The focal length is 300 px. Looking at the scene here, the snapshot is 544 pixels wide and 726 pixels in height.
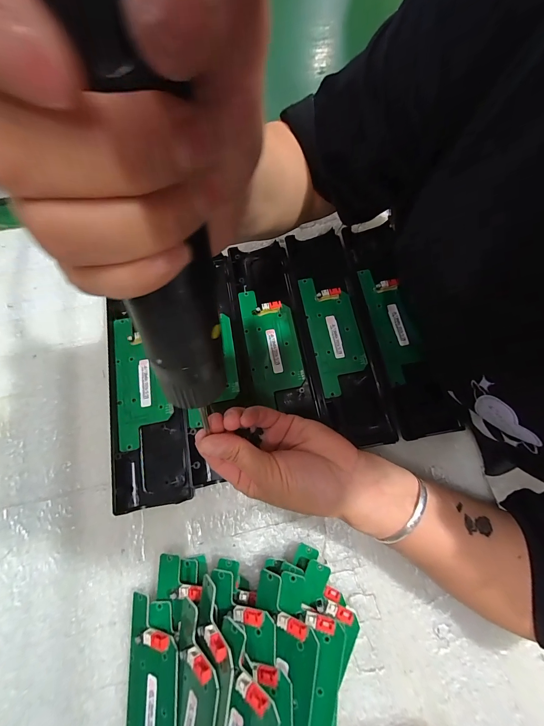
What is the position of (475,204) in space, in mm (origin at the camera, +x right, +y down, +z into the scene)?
(199, -156, 292)

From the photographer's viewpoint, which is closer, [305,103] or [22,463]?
[305,103]

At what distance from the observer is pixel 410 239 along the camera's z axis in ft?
1.07

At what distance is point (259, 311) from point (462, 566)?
0.899ft

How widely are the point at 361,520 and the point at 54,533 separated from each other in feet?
0.91

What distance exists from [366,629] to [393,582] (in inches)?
1.75

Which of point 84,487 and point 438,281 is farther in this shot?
point 438,281

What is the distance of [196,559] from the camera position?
0.878 ft

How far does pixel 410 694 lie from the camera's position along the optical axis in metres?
0.25

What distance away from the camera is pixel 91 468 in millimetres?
293

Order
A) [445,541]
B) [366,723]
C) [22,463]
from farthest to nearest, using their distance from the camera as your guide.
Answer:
1. [22,463]
2. [366,723]
3. [445,541]

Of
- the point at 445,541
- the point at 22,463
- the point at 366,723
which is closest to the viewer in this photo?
the point at 445,541

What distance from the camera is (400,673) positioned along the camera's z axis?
25.0 cm

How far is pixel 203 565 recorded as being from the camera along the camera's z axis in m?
0.27

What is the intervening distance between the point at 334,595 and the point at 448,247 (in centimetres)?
34.8

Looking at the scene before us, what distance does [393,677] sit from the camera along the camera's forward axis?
248 mm

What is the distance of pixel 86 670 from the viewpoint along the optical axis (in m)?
0.25

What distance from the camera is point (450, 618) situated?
261 mm

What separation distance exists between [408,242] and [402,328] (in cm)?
9.4

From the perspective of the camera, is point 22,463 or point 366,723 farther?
point 22,463

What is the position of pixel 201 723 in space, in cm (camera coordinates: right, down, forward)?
(-4.7, 23.8, 19.8)

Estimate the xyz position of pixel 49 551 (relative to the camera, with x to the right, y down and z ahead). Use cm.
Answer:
(-20.3, 17.1, 27.3)

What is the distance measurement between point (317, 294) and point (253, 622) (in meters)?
0.29
